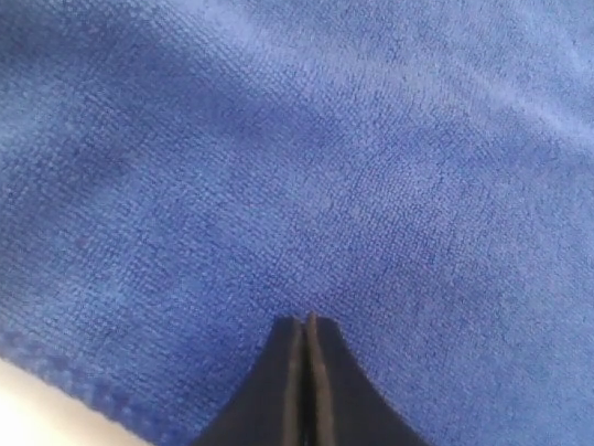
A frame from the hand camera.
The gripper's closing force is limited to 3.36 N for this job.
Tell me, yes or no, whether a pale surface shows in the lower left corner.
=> Yes, it does.
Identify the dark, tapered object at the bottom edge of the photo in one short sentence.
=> It appears to be the tip of the gripper.
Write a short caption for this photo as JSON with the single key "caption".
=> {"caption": "A dark gripper over a soft blue cloth"}
Would you say the blue towel at (387, 160) sits under 7 cm away from the camera? (yes/no)
=> No.
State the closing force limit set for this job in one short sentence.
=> The closing force limit is 3.36 N.
